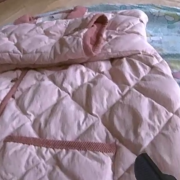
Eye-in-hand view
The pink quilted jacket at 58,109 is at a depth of 252 mm.
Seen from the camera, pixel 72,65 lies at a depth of 335 mm.
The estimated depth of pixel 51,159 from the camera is 192 mm.
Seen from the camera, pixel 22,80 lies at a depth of 330 mm.
